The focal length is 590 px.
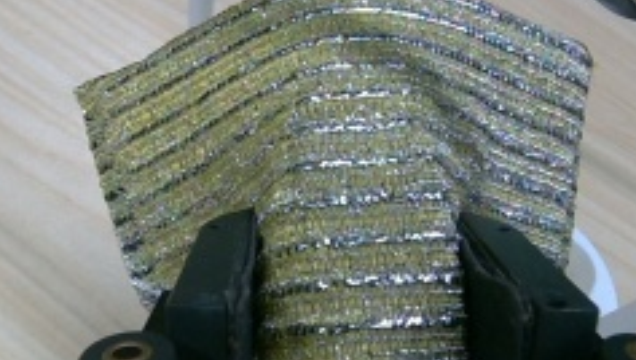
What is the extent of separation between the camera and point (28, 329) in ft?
0.553

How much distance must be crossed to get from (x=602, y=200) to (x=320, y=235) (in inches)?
7.38

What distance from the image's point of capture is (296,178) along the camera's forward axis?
0.094m

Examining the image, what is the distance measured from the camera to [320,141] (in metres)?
0.097

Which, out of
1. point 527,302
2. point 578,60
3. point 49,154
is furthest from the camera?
point 49,154

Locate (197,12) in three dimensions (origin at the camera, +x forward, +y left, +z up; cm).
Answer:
(17.9, 3.6, 5.0)

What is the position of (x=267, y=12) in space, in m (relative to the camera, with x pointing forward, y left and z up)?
(0.115, 0.010, 0.032)

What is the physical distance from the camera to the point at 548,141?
0.121 m

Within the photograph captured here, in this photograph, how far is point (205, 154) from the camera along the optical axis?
111mm

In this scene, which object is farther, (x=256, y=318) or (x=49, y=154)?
(x=49, y=154)

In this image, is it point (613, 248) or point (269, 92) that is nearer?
point (269, 92)

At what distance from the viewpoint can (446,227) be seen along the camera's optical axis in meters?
0.091

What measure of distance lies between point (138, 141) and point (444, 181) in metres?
0.063

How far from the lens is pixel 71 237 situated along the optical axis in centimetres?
18.6

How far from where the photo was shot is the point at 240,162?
10.6 centimetres

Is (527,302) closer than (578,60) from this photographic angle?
Yes

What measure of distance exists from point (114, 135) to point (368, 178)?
2.32 inches

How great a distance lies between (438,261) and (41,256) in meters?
0.141

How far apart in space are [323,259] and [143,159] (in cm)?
5.1

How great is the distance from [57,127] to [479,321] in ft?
0.565

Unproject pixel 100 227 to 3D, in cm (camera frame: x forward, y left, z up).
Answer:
(19.0, 7.2, -1.6)

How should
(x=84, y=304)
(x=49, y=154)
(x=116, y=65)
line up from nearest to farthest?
(x=84, y=304), (x=49, y=154), (x=116, y=65)

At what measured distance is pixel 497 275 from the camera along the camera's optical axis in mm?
81
